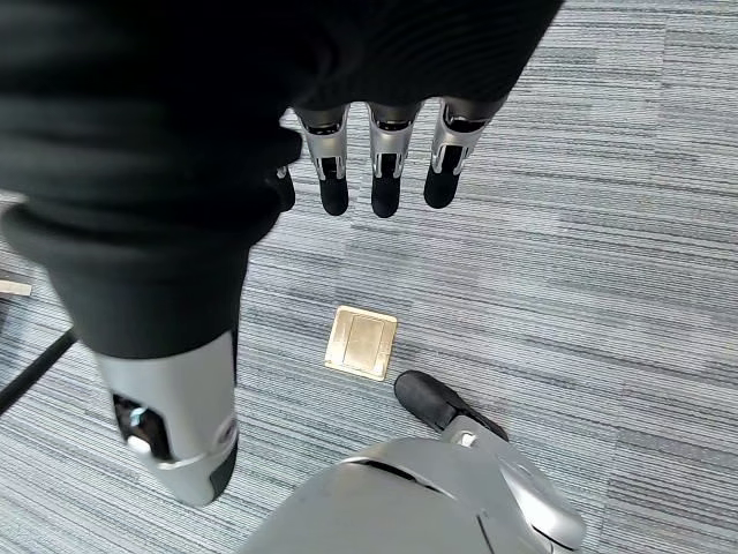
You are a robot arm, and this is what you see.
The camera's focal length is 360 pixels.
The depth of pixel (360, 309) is 61.3 centimeters.
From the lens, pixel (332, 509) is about 11.0 centimeters away.
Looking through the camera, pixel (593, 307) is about 54.1 centimeters away.
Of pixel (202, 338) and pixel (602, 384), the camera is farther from pixel (602, 384).
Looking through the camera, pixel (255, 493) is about 61.0 centimeters away.
